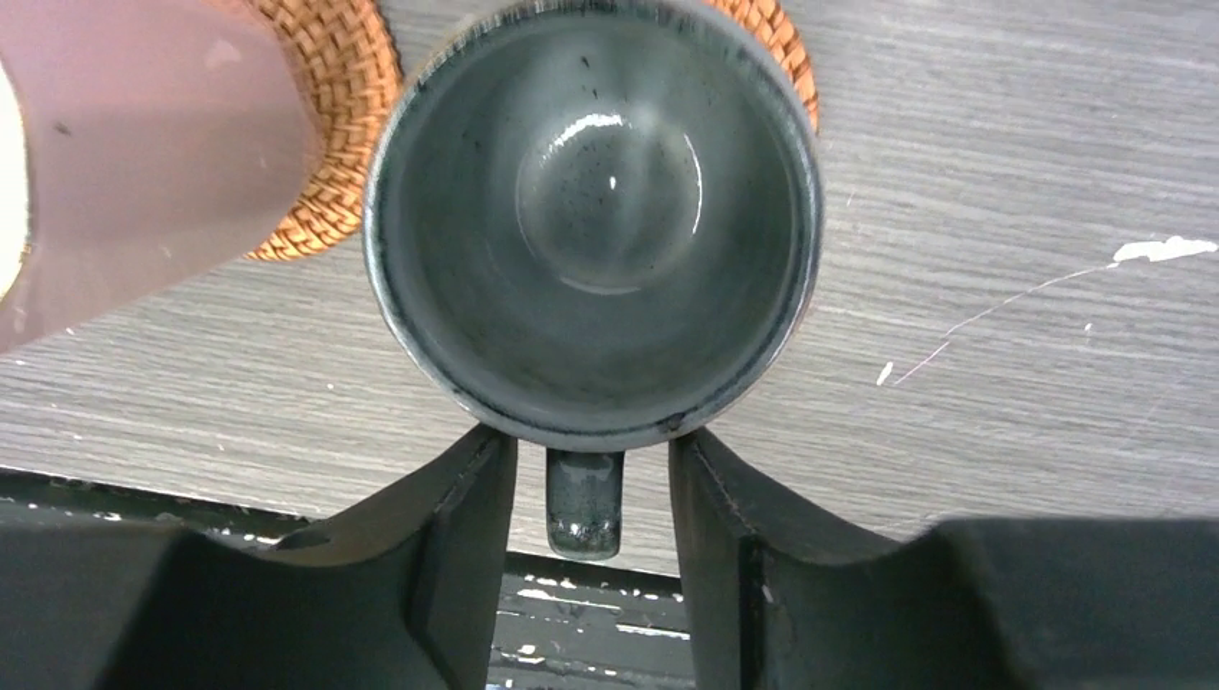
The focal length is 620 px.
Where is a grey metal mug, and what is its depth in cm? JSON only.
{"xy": [594, 194], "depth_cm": 12.8}
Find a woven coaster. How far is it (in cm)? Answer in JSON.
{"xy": [332, 29], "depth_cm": 17.8}
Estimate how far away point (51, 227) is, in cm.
8.7
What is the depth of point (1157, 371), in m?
0.205
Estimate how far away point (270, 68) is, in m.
0.143
